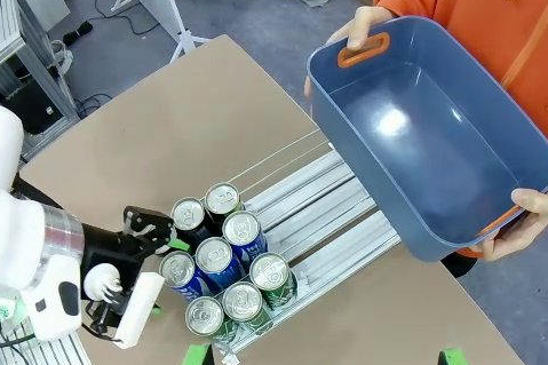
How much is the width of the green can at (x=244, y=307)? Tell me briefly. Answer: I'd estimate 49 mm.
